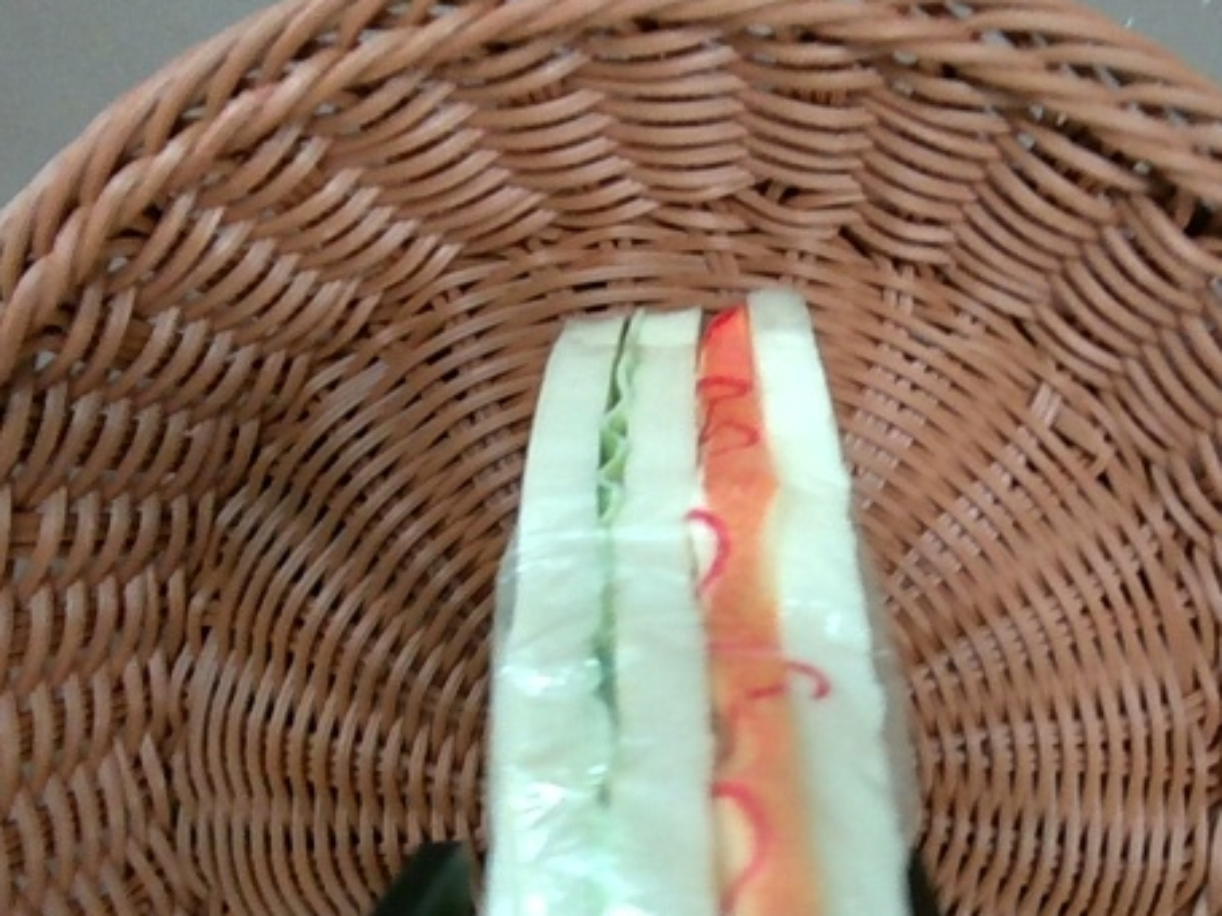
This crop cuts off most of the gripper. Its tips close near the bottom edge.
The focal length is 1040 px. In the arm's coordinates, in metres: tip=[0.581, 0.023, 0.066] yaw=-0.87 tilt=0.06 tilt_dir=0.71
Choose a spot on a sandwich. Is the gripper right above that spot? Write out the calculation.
Sandwich: pixel (688, 785)
Where the gripper would land: (674, 887)
Gap right in the image ≈ 0.004 m
Gap up in the image ≈ 0.024 m
Image right, in the arm's axes = (cos(yaw), sin(yaw)) = (cos(-0.87), sin(-0.87)) = (0.645, -0.764)
Image up, in the arm's axes = (-sin(yaw), cos(yaw)) = (0.764, 0.645)
Move = gap right * image right + gap up * image up = 0.004 * (0.645, -0.764) + 0.024 * (0.764, 0.645) = (0.021, 0.012) m
New position = tip + move = (0.581, 0.023) + (0.021, 0.012) = (0.602, 0.035) m
Distance to move = sqrt(0.021^2 + 0.012^2) = 0.024 m
Lined up (within 0.02 m)? 0.024 >= 0.02, so no
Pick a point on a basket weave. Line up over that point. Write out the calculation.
Basket weave: pixel (1172, 433)
Where the gripper would land: (674, 887)
Gap right in the image ≈ 0.094 m
Gap up in the image ≈ 0.070 m
Image right, in the arm's axes = (cos(yaw), sin(yaw)) = (cos(-0.87), sin(-0.87)) = (0.645, -0.764)
Image up, in the arm's axes = (-sin(yaw), cos(yaw)) = (0.764, 0.645)
Move = gap right * image right + gap up * image up = 0.094 * (0.645, -0.764) + 0.070 * (0.764, 0.645) = (0.114, -0.027) m
New position = tip + move = (0.581, 0.023) + (0.114, -0.027) = (0.695, -0.004) m
Distance to move = sqrt(0.114^2 + (-0.027)^2) = 0.117 m
Lined up already (within 0.02 m)? 0.117 >= 0.02, so no
